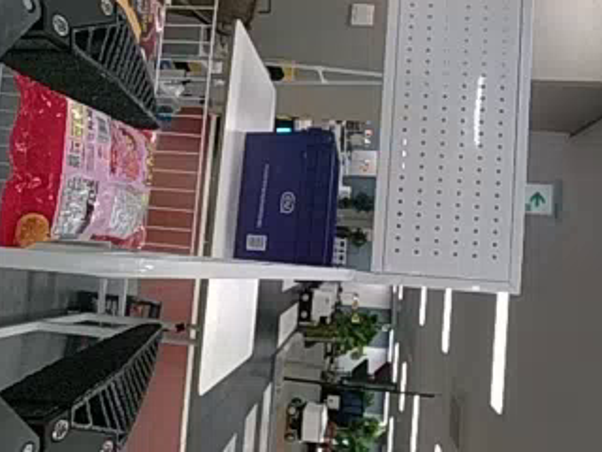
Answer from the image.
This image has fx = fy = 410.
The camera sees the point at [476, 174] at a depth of 51 cm.
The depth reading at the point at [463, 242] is 50 cm.
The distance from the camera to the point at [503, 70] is 51 cm.
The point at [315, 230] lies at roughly 140 cm from the camera.
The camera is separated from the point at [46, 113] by 36 cm.
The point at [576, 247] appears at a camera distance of 266 cm.
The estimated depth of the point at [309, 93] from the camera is 259 cm.
